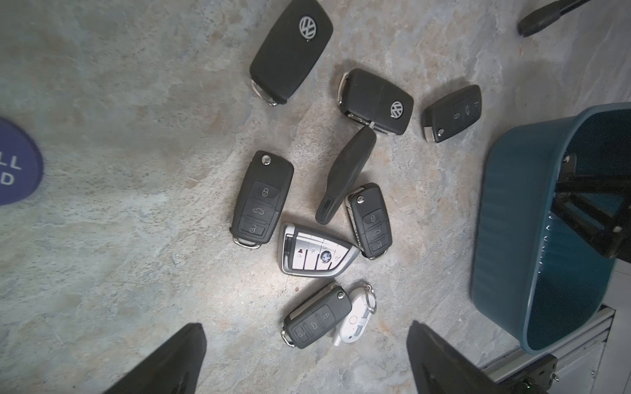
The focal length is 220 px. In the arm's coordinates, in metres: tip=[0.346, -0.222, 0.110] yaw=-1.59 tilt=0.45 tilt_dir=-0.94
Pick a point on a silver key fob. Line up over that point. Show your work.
Silver key fob: at (316, 255)
Spot straight below the gripper: (266, 247)
Offset right in the image ≈ 0.039 m
Offset up in the image ≈ -0.007 m
Image right, in the arm's axes = (cos(yaw), sin(yaw)) = (cos(-1.59), sin(-1.59)) = (-0.019, -1.000)
Image up, in the arm's axes = (-sin(yaw), cos(yaw)) = (1.000, -0.019)
Move = offset right · image right + offset up · image up = 0.039 · (-0.019, -1.000) + (-0.007) · (1.000, -0.019) = (-0.008, -0.039) m
Target = tip + move = (0.346, -0.222) + (-0.008, -0.039) = (0.338, -0.261) m
Length of the move = √((-0.008)² + (-0.039)²) = 0.040 m
Lined up already (within 0.02 m)? 0.040 ≥ 0.02, so no
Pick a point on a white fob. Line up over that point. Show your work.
White fob: at (349, 330)
Spot straight below the gripper: (266, 247)
Offset right in the image ≈ 0.076 m
Offset up in the image ≈ -0.089 m
Image right, in the arm's axes = (cos(yaw), sin(yaw)) = (cos(-1.59), sin(-1.59)) = (-0.019, -1.000)
Image up, in the arm's axes = (-sin(yaw), cos(yaw)) = (1.000, -0.019)
Move = offset right · image right + offset up · image up = 0.076 · (-0.019, -1.000) + (-0.089) · (1.000, -0.019) = (-0.090, -0.074) m
Target = tip + move = (0.346, -0.222) + (-0.090, -0.074) = (0.256, -0.296) m
Length of the move = √((-0.090)² + (-0.074)²) = 0.117 m
Lined up already (within 0.02 m)? 0.117 ≥ 0.02, so no
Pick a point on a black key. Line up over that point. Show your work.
Black key: at (454, 112)
Spot straight below the gripper: (266, 247)
Offset right in the image ≈ 0.168 m
Offset up in the image ≈ 0.104 m
Image right, in the arm's axes = (cos(yaw), sin(yaw)) = (cos(-1.59), sin(-1.59)) = (-0.019, -1.000)
Image up, in the arm's axes = (-sin(yaw), cos(yaw)) = (1.000, -0.019)
Move = offset right · image right + offset up · image up = 0.168 · (-0.019, -1.000) + 0.104 · (1.000, -0.019) = (0.101, -0.170) m
Target = tip + move = (0.346, -0.222) + (0.101, -0.170) = (0.447, -0.392) m
Length of the move = √(0.101² + (-0.170)²) = 0.198 m
Lined up already (within 0.02 m)? 0.198 ≥ 0.02, so no
